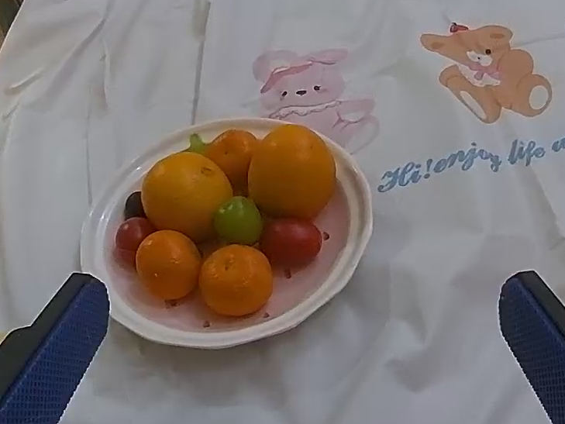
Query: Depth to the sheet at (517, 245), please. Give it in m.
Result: about 0.273 m
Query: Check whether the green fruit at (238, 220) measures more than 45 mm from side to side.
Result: no
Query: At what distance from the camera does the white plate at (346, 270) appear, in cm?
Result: about 26.7 cm
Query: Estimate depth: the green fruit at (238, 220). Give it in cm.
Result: about 28.7 cm
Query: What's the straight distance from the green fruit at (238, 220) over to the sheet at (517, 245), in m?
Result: about 0.175 m
